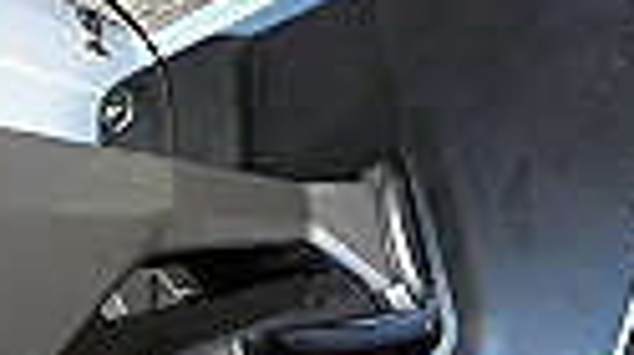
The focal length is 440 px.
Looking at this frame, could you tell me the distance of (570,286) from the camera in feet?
1.126

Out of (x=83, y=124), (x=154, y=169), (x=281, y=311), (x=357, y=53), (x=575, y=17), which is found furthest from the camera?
(x=83, y=124)

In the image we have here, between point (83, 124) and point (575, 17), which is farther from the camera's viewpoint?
point (83, 124)

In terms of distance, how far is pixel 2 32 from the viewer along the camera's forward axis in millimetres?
635

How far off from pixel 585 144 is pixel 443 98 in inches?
5.16

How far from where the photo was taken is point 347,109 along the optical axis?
1.661ft

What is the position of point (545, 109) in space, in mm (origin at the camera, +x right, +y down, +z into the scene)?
(202, -61, 382)

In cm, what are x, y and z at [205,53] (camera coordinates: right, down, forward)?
(-14.3, -16.0, 58.5)

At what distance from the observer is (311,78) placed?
0.544m

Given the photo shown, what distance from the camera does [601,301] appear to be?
332 millimetres

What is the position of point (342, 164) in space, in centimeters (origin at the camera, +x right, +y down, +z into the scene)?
(2.8, -1.4, 48.6)

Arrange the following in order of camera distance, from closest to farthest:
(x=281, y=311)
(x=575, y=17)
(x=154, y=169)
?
(x=154, y=169) < (x=281, y=311) < (x=575, y=17)

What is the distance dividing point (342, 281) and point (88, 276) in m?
0.183

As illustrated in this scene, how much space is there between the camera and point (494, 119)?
0.400m

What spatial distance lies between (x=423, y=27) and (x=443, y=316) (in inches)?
11.27

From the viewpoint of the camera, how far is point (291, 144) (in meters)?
0.525

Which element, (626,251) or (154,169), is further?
(626,251)

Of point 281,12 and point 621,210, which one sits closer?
point 621,210

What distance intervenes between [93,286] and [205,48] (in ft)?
1.648

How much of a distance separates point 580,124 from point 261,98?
1.191 ft

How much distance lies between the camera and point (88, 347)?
0.445 feet

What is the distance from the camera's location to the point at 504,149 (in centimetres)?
38.9

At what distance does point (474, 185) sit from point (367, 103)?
0.526 ft
